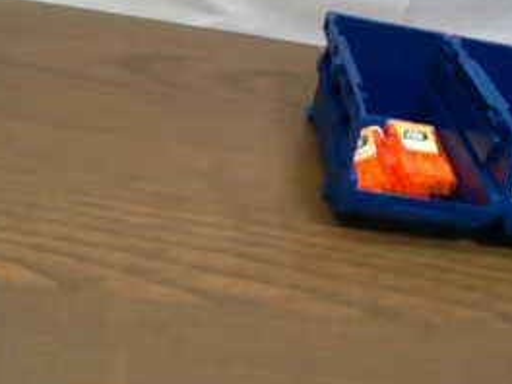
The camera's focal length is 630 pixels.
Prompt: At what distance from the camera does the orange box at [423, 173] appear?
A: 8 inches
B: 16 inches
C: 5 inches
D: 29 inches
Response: B

